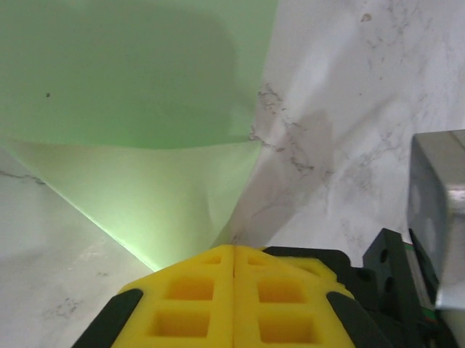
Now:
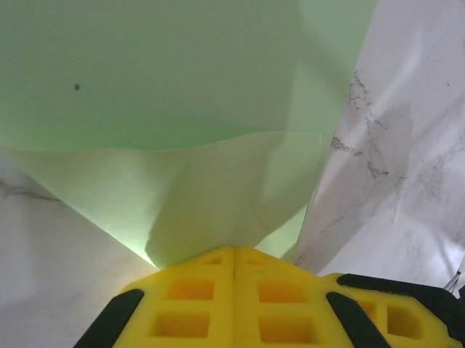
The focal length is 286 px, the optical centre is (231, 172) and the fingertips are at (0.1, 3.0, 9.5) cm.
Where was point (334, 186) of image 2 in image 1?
[260, 177]
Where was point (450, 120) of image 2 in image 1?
[369, 125]
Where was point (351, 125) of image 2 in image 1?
[269, 126]
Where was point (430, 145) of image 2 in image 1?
[353, 145]
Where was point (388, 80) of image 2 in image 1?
[300, 90]
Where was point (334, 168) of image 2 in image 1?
[259, 162]
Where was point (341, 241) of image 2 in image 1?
[275, 226]
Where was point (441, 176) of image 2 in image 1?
[370, 172]
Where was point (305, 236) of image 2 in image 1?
[237, 219]
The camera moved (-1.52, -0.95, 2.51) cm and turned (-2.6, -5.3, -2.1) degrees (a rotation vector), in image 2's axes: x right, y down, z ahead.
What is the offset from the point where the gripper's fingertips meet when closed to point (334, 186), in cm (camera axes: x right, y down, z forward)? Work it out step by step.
Same point in image 1: (260, 177)
Lens distortion: small
With the camera's turn undone = (260, 177) rotated by (2.6, 5.3, 2.1) degrees = (287, 166)
Shift in x = 287 - 334 = -47 px
Pixels from centre = 287 - 231 = 56 px
Depth = (focal length * move right - pixels from centre * move ahead) / shift = (286 * (-1.52) - 56 * 2.51) / (-47) = (-434.72 - 140.56) / (-47) = -575.28 / (-47) = 12.2 cm
Right of the camera = (x - centre x) * depth / focal length = (334 - 231) * 12.2 / 286 = 4.4 cm
Down from the camera = (y - centre y) * depth / focal length = (186 - 172) * 12.2 / 286 = 0.6 cm
From the fingertips = (right, down, depth) - fingertips = (4.4, 0.6, 12.2) - (0.1, 3.0, 9.5) = (4.3, -2.4, 2.7) cm
Between the fingers? no
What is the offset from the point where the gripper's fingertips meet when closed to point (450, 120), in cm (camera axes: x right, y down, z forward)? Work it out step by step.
Same point in image 1: (369, 125)
Lens distortion: small
With the camera's turn undone = (369, 125) rotated by (2.6, 5.3, 2.1) degrees = (407, 115)
Shift in x = 407 - 450 = -43 px
Pixels from centre = 407 - 231 = 176 px
Depth = (focal length * move right - pixels from centre * move ahead) / shift = (286 * (-1.52) - 176 * 2.51) / (-43) = (-434.72 - 441.76) / (-43) = -876.48 / (-43) = 20.4 cm
Right of the camera: about 15.8 cm
Down from the camera: about -3.8 cm
From the fingertips = (right, down, depth) - fingertips = (15.8, -3.8, 20.4) - (0.1, 3.0, 9.5) = (15.7, -6.8, 10.9) cm
Between the fingers? no
